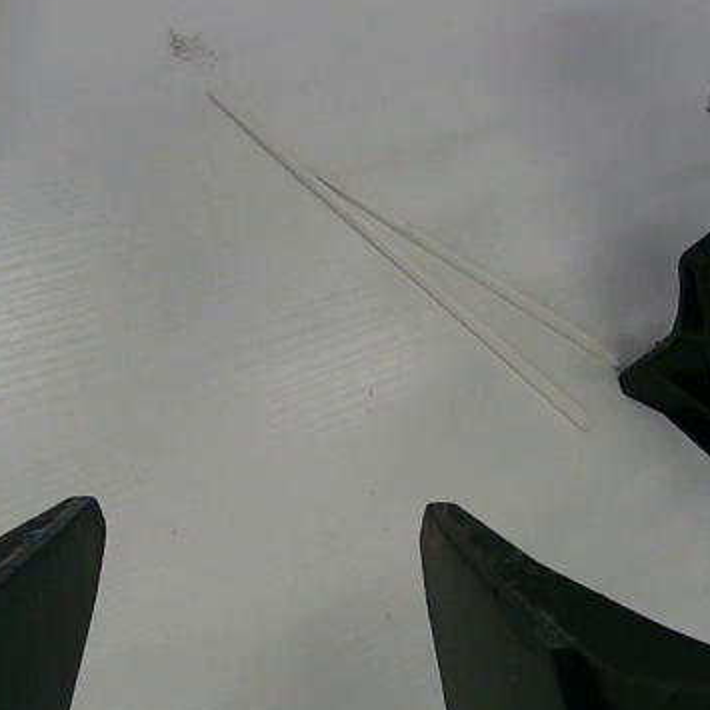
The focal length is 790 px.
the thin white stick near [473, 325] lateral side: right
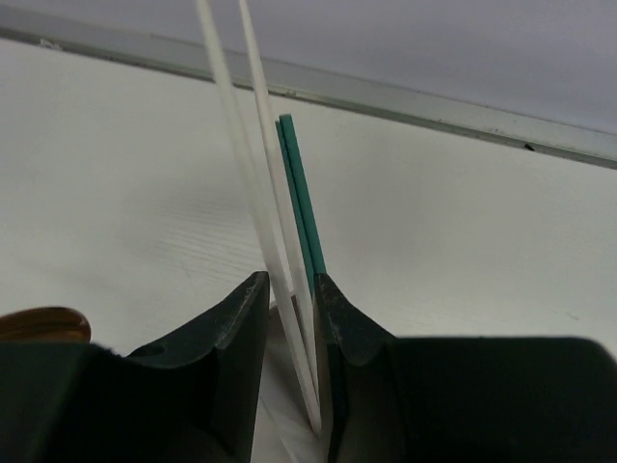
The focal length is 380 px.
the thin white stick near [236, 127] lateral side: left
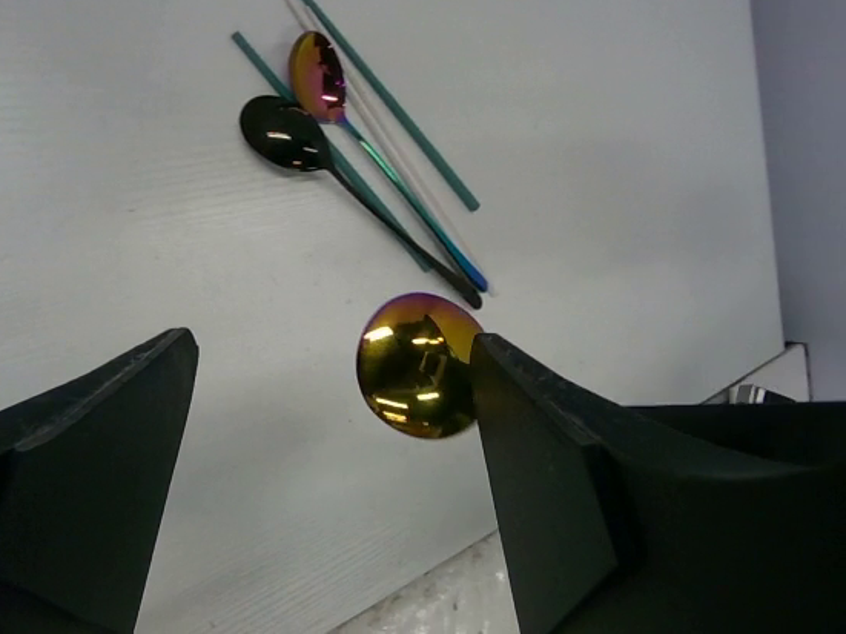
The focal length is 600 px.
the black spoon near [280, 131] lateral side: left
